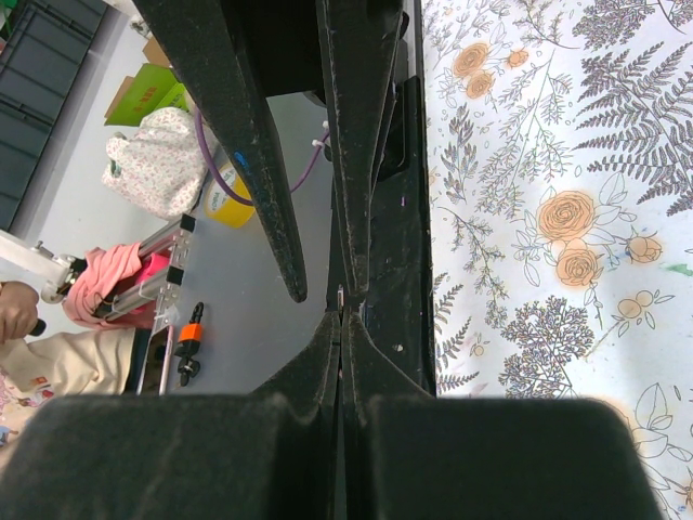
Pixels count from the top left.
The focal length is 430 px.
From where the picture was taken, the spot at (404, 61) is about 505 millimetres away.
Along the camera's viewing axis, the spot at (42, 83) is 2053 millimetres out.
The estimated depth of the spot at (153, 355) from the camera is 712 millimetres.
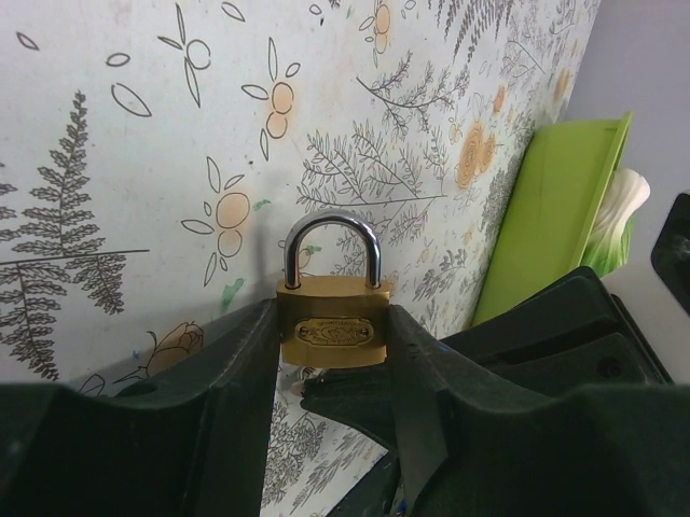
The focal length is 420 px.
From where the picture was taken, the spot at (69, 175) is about 83 millimetres away.
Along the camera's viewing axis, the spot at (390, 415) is 76 millimetres out.
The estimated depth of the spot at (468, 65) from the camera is 236 millimetres.
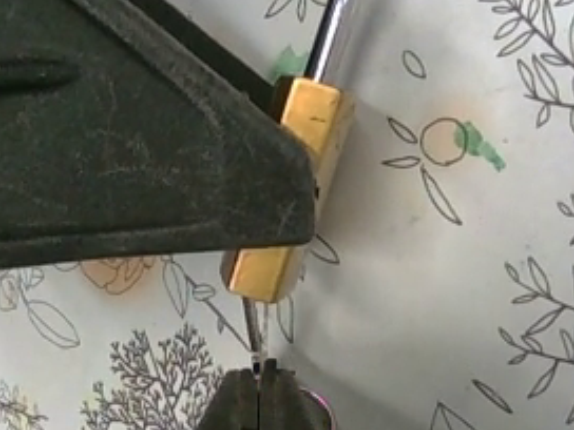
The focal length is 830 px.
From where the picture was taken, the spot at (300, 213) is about 108 millimetres away.
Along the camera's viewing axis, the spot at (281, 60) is 160 millimetres out.
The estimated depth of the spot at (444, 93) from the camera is 140 millimetres.
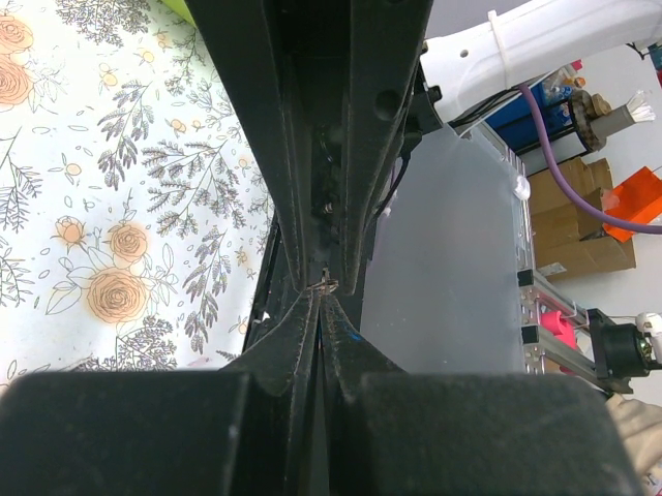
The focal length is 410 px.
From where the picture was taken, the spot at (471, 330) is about 589 millimetres away.
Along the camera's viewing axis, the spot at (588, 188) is 2002 millimetres out.
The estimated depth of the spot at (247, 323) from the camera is 352 millimetres.
